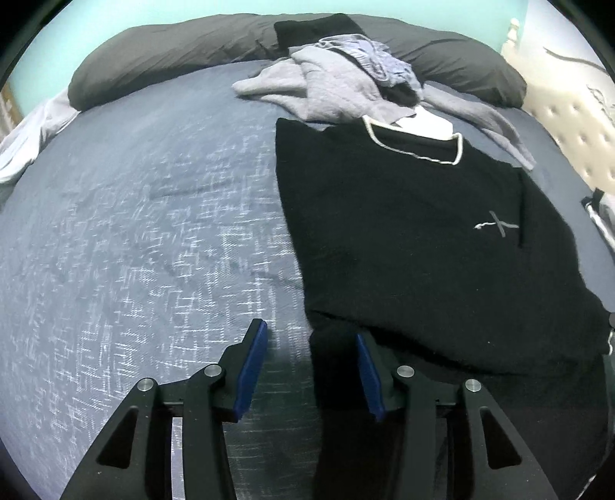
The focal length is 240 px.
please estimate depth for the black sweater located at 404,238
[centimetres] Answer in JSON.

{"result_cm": 17}

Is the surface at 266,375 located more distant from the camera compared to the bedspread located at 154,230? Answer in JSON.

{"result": false}

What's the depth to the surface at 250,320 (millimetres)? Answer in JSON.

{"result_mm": 138}

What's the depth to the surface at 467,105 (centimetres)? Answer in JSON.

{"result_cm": 36}

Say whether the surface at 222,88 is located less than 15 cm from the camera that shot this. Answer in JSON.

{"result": false}

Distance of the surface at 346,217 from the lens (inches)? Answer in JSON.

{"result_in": 7}

